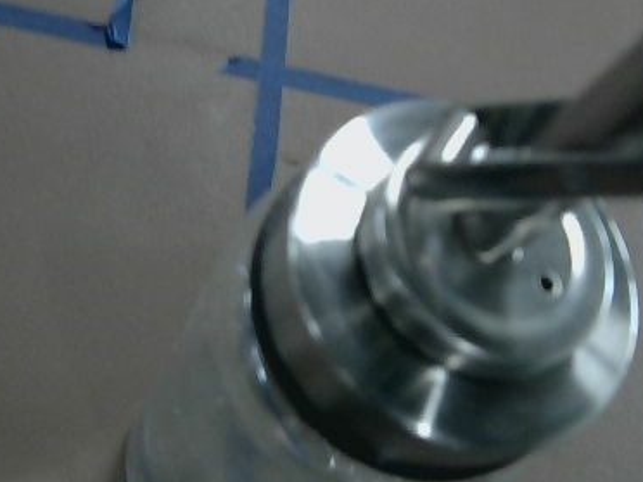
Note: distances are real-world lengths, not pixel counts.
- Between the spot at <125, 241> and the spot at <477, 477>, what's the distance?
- around 7.1 inches
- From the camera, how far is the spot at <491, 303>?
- around 4.0 inches
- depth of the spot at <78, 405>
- around 9.5 inches
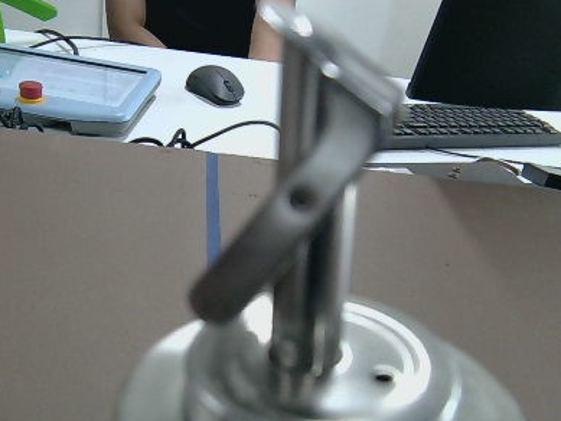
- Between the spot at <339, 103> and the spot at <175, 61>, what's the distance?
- around 43.1 inches
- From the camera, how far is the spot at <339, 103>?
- around 5.4 inches
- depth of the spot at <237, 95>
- around 40.5 inches
